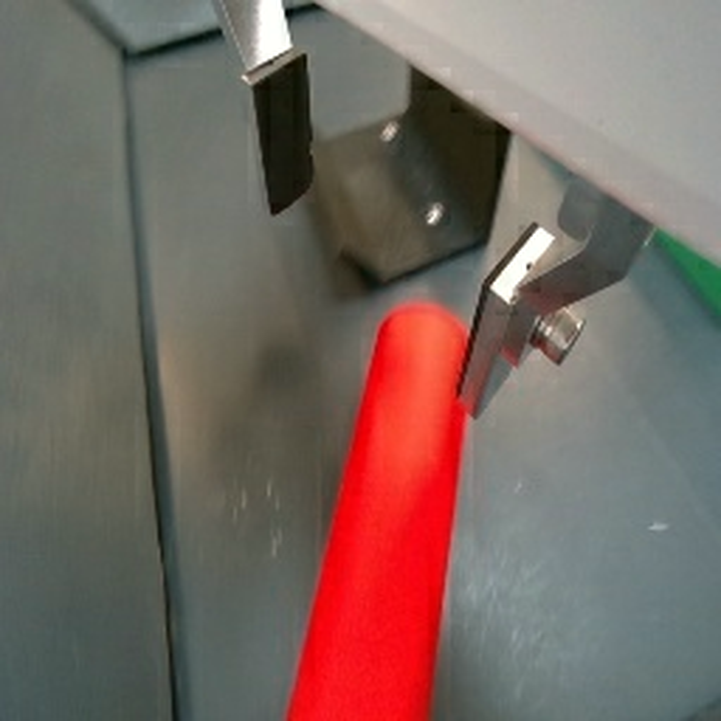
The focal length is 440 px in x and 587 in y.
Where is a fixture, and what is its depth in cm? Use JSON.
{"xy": [392, 192], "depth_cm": 30.8}
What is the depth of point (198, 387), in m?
0.26
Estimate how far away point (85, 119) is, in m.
0.33
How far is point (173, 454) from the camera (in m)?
0.24
